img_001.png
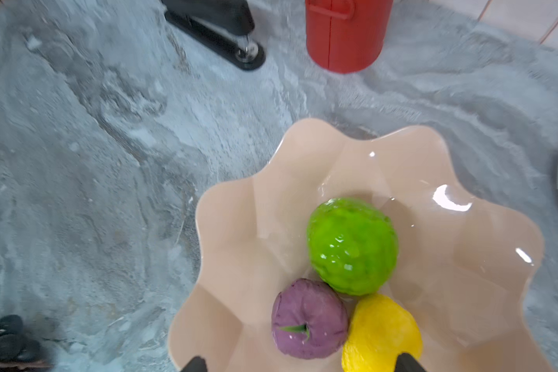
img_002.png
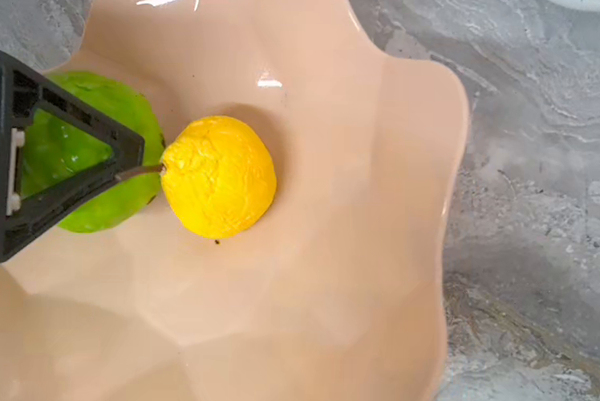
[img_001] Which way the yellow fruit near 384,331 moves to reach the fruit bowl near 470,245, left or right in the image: right.
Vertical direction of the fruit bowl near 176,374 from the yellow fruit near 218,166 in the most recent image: down
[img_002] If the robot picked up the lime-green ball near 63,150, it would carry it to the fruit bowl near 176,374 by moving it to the right in the frame.
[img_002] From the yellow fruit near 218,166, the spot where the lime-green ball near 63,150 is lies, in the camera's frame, 63 millimeters left, 4 millimeters up and 19 millimeters back.
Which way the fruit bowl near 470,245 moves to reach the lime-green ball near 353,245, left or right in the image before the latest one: left.
